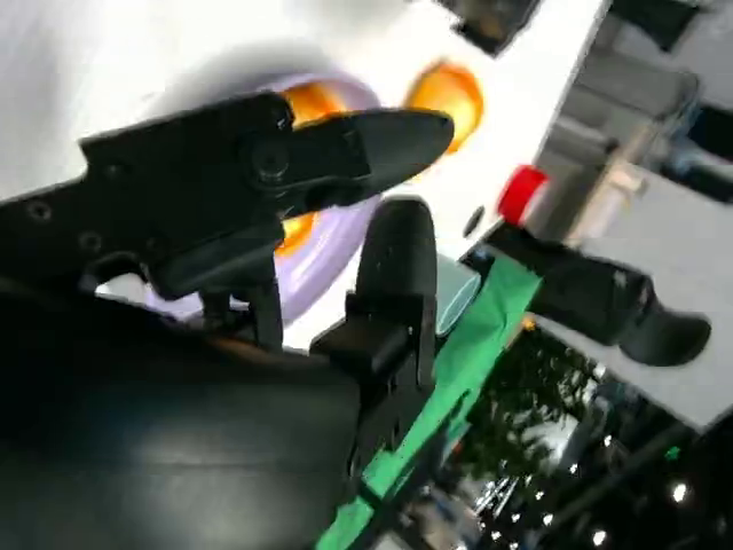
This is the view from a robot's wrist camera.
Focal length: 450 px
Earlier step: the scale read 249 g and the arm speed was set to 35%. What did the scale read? The scale read 249 g.
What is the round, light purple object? It is a plate or shallow dish.
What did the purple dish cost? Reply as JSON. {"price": null, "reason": "The photo can't show what the dish cost."}
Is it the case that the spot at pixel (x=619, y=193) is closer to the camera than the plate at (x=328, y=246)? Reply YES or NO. NO
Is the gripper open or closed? The gripper is open, with a gap between its fingers.
